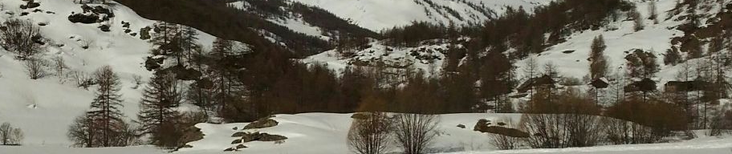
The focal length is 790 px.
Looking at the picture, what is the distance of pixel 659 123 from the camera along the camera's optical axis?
157 feet

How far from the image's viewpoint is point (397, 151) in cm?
4206

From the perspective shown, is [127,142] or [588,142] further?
[127,142]

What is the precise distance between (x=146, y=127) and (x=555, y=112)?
3980cm

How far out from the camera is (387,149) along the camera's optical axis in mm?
41180

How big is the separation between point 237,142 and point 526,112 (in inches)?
658

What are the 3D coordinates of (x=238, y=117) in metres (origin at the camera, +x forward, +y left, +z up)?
(77.55, 12.71, -4.02)

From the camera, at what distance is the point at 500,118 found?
1877 inches

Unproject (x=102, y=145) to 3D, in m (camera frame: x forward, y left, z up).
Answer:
(63.50, 21.72, -5.63)

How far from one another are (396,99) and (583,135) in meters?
13.1

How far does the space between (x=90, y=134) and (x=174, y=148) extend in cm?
1795

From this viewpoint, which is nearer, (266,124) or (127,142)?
(266,124)

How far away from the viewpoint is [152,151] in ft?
160

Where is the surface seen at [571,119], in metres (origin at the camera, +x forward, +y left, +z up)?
(42.46, -10.80, -2.29)

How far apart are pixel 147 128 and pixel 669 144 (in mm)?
50431

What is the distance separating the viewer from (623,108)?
159ft

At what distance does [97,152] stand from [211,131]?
287 inches

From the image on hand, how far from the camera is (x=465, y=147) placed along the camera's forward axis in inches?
1729

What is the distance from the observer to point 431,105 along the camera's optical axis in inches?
2332

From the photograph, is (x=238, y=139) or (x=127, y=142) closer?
(x=238, y=139)

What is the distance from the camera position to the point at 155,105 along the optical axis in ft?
245
